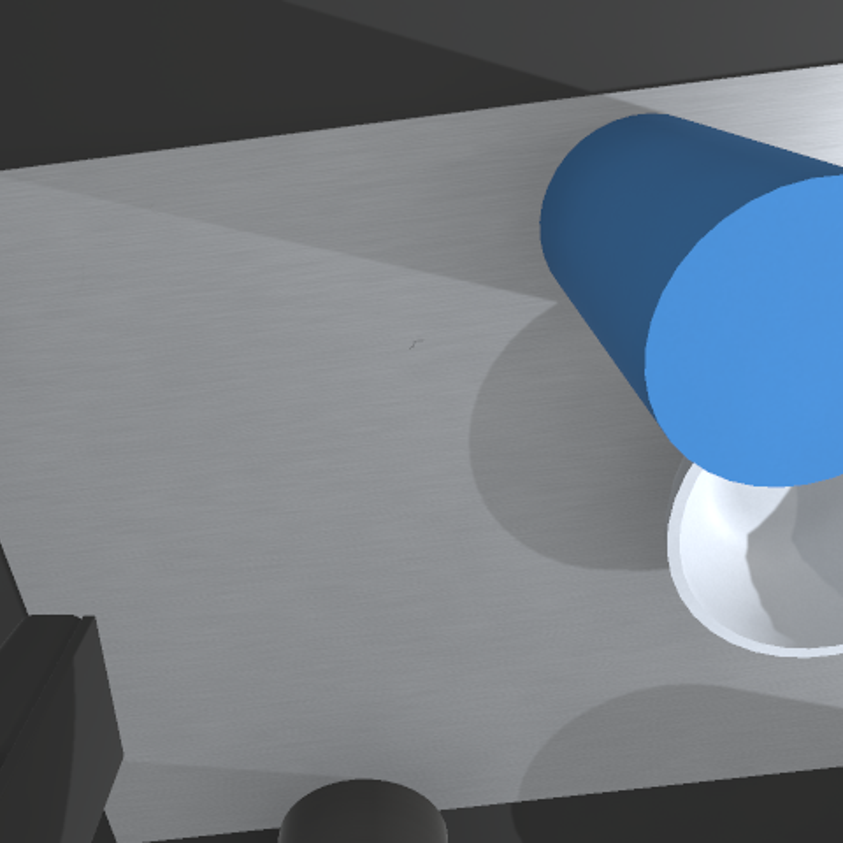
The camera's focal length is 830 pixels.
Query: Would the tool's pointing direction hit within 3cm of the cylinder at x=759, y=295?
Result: Nope
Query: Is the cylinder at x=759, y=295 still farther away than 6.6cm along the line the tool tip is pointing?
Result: Nope
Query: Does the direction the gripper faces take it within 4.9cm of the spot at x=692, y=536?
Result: Nope
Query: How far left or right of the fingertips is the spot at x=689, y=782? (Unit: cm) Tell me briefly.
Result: For the spot at x=689, y=782: 8.5cm to the right.
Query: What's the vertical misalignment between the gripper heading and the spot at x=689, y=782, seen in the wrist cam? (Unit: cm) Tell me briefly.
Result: Around 16.0cm down, I think.
